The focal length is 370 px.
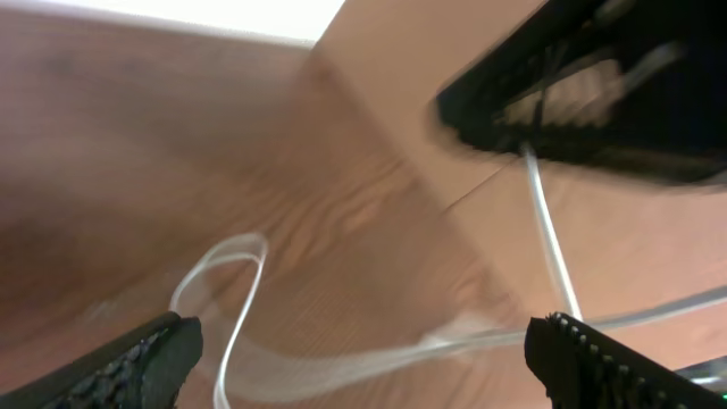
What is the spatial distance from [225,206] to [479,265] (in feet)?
1.505

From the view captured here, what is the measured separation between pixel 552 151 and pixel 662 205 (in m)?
0.552

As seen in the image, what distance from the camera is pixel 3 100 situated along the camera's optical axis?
28.9 cm

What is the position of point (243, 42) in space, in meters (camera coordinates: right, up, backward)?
(-0.189, 0.251, -0.566)

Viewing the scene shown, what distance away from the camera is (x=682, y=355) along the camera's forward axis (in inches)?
22.03

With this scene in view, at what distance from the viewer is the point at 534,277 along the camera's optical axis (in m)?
0.635

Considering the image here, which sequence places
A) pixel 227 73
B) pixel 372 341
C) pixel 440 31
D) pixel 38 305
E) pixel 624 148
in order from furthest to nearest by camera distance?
pixel 440 31
pixel 227 73
pixel 372 341
pixel 38 305
pixel 624 148

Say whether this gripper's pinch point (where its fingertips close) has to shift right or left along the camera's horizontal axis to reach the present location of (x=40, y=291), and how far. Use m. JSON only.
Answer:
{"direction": "left", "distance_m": 0.210}

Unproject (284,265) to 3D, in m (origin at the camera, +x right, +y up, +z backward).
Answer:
(-0.083, -0.061, -0.377)

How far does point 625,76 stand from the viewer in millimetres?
101

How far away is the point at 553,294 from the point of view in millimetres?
626

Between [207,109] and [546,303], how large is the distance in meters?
0.610

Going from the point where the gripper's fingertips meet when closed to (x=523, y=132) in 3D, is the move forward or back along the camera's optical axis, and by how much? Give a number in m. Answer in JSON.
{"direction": "forward", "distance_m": 0.021}

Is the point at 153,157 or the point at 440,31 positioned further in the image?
the point at 440,31

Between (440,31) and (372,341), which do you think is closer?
(372,341)

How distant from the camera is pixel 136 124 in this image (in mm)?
356

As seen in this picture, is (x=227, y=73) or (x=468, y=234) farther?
(x=468, y=234)

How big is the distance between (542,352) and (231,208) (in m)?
0.336

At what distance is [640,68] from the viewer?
9.8cm

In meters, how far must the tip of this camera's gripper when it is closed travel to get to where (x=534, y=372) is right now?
0.046

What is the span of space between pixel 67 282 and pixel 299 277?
189 millimetres

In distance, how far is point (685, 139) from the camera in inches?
3.38

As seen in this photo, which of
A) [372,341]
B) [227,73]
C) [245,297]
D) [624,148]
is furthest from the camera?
[227,73]

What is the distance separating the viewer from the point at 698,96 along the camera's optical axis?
8.7 centimetres

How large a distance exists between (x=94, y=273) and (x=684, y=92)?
1.086 feet

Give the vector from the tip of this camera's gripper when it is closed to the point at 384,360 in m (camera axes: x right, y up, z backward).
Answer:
(0.020, -0.131, -0.294)

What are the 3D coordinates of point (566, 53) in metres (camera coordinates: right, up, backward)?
(0.063, 0.047, -0.114)
